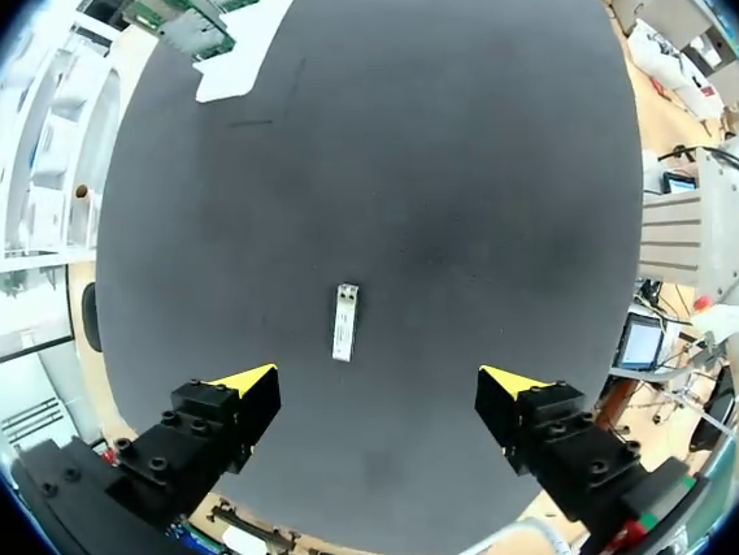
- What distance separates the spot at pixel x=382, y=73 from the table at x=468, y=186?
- About 0.120 m
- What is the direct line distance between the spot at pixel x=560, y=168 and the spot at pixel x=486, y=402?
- About 0.183 m
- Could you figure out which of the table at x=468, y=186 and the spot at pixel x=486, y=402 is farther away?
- The table at x=468, y=186
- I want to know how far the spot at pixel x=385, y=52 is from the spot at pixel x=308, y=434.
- About 0.352 m
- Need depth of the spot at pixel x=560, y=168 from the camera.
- About 0.163 m
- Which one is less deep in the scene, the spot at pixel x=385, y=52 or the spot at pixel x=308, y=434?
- The spot at pixel x=385, y=52
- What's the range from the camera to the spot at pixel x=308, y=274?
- About 0.208 m
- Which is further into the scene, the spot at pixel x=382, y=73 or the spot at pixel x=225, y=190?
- The spot at pixel x=225, y=190
